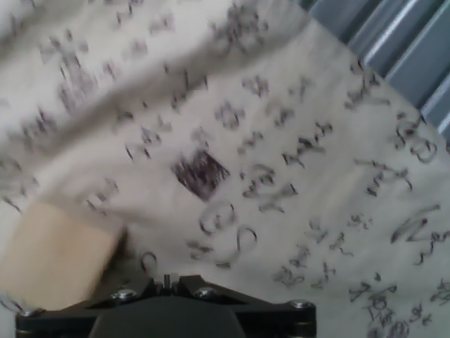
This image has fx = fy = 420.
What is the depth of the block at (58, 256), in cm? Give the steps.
Physical span ~ 5.9 cm
Edges: (14, 233), (100, 279)
Span in the image = sqrt((100 - 14)**2 + (279 - 233)**2) = 98 px
Distance = focal length * physical span / span in the image = 420 * 5.9 / 98 = 25.3 cm
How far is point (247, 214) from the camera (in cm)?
31.8
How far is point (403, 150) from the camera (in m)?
0.32
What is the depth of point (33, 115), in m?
0.31
